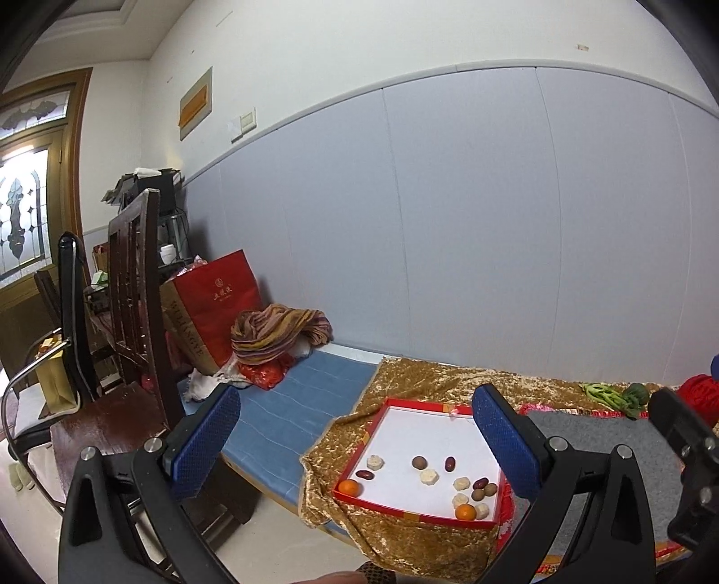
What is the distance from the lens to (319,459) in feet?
1.579

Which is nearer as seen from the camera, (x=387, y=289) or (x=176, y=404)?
(x=176, y=404)

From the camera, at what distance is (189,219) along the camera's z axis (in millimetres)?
1280

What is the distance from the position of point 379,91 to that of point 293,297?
0.742 meters

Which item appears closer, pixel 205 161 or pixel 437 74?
pixel 437 74

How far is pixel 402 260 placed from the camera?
71.7 centimetres

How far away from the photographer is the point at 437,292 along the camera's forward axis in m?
0.693

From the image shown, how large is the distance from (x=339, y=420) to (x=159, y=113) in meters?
2.241

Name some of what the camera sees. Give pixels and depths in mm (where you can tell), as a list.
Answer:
- green vegetable (616, 395)
- blue mattress (292, 413): 633 mm
- red-rimmed white tray (396, 407): 606 mm
- grey mat (620, 438)

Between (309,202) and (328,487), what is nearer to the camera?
(328,487)

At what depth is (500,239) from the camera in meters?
0.561

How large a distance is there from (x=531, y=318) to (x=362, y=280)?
480 mm

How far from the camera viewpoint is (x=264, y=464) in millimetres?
474

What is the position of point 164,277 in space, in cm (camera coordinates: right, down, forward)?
(-79.6, -11.7, 94.3)

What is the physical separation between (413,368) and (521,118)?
2.262ft

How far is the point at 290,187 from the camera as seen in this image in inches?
32.90

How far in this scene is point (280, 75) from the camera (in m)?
0.703

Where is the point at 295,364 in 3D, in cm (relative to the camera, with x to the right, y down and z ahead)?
(-19.6, 18.6, 85.1)
